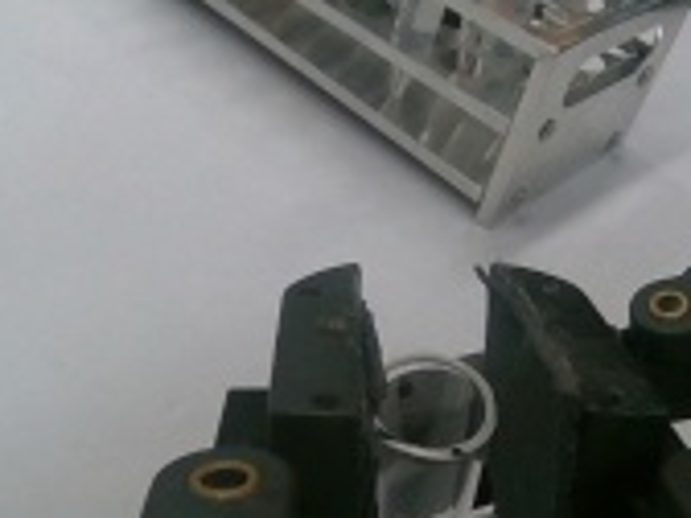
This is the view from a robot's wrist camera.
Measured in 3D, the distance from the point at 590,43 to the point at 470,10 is 40 millimetres.
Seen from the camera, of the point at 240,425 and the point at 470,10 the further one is the point at 470,10.
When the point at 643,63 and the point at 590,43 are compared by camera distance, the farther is the point at 643,63.
